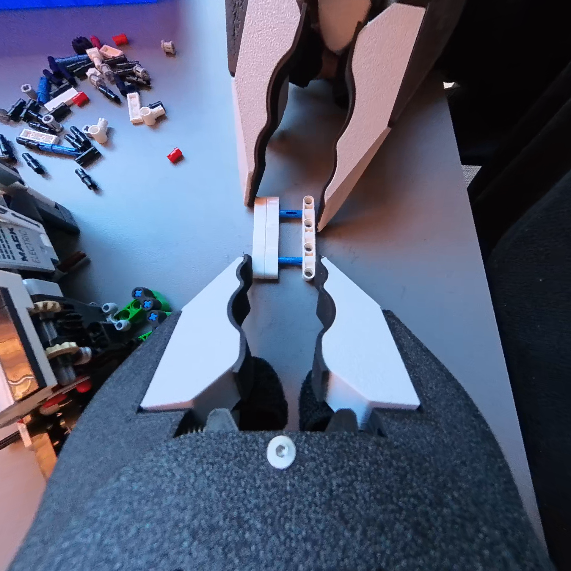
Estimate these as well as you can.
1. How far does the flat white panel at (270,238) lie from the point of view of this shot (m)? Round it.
around 0.15 metres
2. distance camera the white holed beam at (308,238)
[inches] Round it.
around 6 inches
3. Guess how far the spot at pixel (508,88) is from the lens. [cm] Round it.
around 20 centimetres
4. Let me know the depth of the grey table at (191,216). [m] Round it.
around 0.16 metres
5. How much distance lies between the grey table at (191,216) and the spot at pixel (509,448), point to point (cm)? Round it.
around 23 centimetres
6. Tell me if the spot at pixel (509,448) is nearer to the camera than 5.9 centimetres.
no
